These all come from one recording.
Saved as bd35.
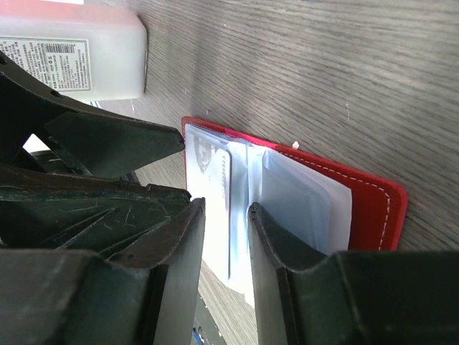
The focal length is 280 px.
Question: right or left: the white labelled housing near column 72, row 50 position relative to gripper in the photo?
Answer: left

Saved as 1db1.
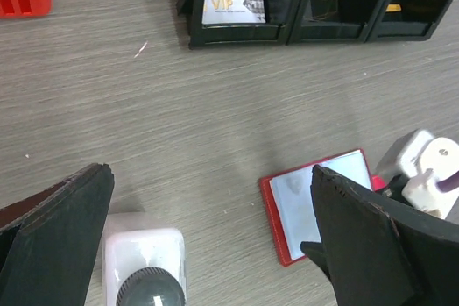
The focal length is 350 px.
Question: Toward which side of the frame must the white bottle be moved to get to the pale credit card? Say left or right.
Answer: right

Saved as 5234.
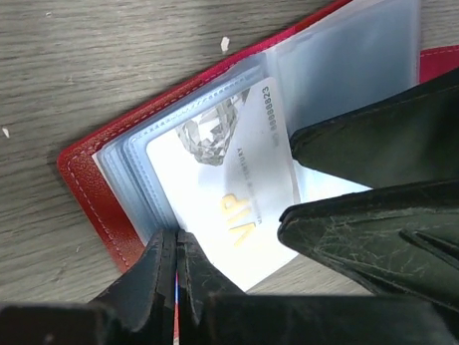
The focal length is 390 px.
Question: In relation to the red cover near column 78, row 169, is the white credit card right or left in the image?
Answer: right

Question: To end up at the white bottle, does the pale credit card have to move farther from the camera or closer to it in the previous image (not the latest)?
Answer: closer

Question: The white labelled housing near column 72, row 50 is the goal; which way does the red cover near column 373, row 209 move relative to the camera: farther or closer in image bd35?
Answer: farther

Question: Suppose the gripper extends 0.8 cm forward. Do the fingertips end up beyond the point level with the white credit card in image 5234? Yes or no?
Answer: no

